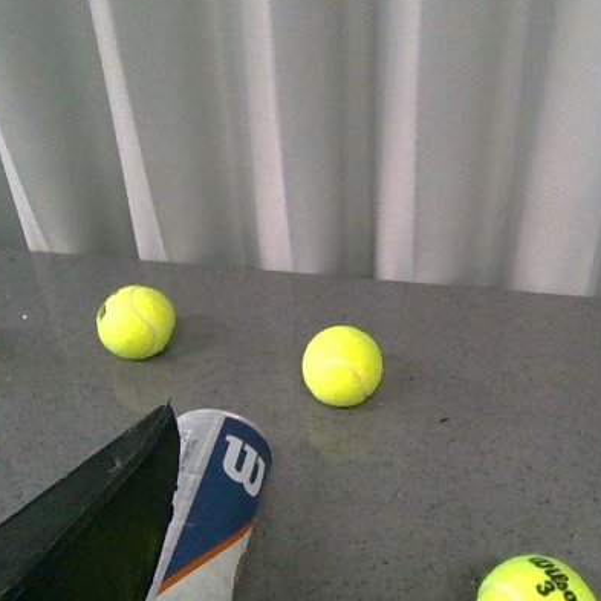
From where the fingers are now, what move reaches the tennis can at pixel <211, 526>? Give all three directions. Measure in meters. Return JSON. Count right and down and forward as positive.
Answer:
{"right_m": -0.099, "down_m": 0.213, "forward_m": 0.150}
